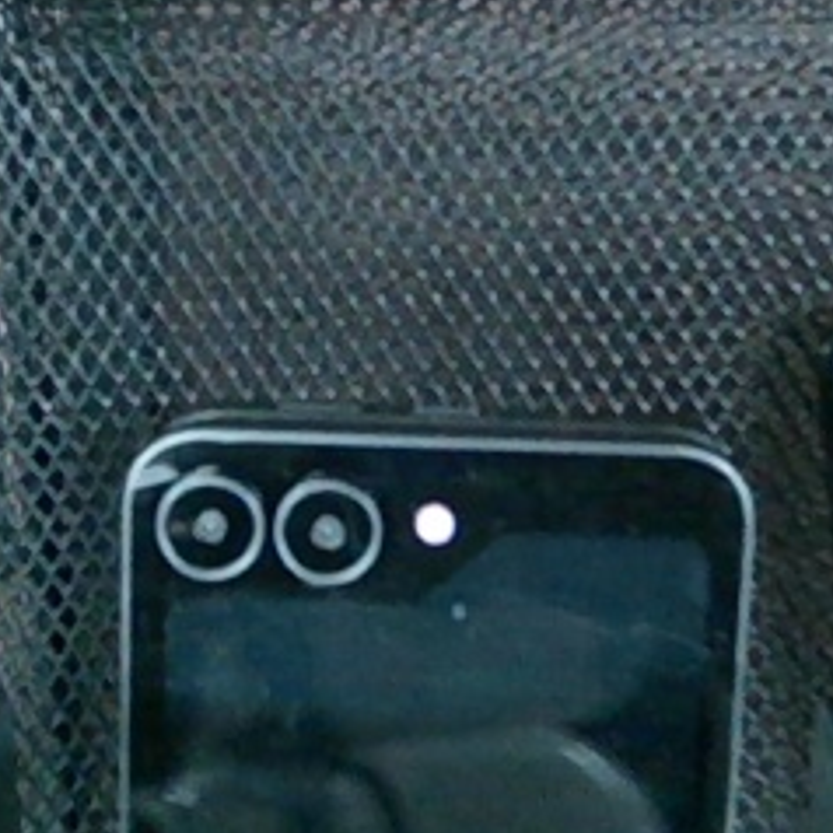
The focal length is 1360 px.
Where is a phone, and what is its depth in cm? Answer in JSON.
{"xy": [432, 652], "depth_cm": 15.8}
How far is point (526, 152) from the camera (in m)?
0.282
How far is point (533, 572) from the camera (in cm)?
15.7
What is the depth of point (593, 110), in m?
0.282
